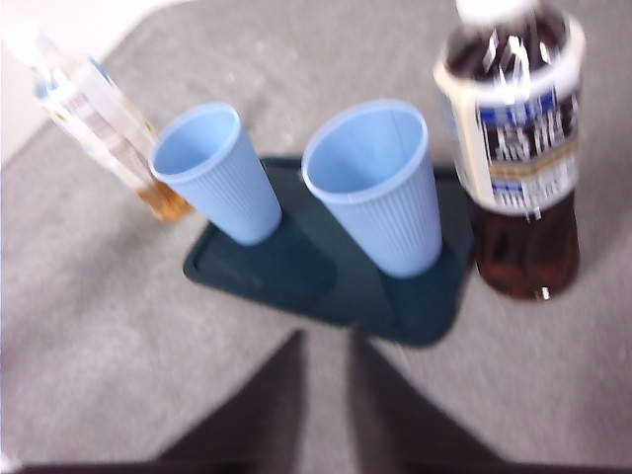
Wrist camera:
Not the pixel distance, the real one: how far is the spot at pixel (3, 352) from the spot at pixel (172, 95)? approx. 0.389 m
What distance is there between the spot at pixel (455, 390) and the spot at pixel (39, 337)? approx. 0.404 m
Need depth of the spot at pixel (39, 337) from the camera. approx. 0.448 m
